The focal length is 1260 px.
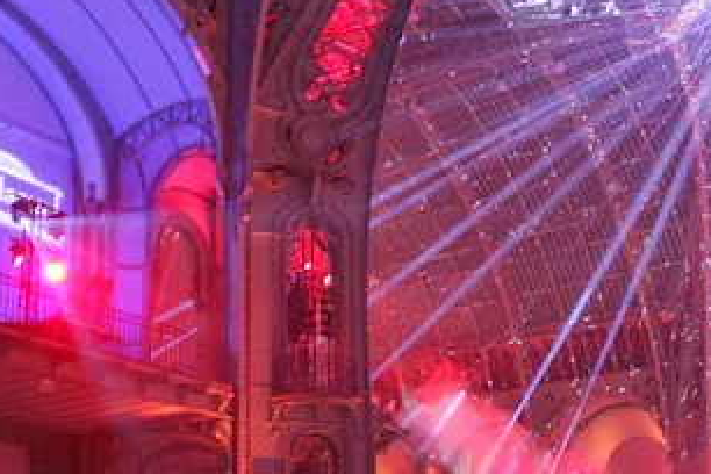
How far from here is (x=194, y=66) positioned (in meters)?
21.7

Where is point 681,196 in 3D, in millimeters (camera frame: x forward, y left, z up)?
(41429, -10731, 1334)

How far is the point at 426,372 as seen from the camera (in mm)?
47664

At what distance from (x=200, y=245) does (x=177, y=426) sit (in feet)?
13.6

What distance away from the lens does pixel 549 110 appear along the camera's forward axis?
40.2m

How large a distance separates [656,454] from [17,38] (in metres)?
31.1

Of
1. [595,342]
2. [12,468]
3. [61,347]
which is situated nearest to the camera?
[61,347]

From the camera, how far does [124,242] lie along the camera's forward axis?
76.6 ft

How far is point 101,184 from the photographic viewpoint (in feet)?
77.1

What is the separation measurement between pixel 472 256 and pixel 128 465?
79.8ft

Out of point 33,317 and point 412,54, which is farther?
point 412,54

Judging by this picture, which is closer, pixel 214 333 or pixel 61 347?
pixel 61 347

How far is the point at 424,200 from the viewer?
145 feet

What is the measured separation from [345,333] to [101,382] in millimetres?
4496

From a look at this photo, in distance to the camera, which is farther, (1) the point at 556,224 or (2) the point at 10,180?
(1) the point at 556,224

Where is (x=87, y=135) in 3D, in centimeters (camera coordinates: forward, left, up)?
(2361, 501, 188)

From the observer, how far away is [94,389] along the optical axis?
770 inches

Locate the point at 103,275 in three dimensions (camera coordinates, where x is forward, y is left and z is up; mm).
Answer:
(22915, 4575, -698)

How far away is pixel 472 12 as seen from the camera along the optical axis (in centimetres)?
3637

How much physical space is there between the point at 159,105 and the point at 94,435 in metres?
6.07

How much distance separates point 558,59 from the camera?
127 feet

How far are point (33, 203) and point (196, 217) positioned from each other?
3747 mm

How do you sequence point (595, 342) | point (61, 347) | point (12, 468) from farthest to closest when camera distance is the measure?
point (595, 342) > point (12, 468) > point (61, 347)
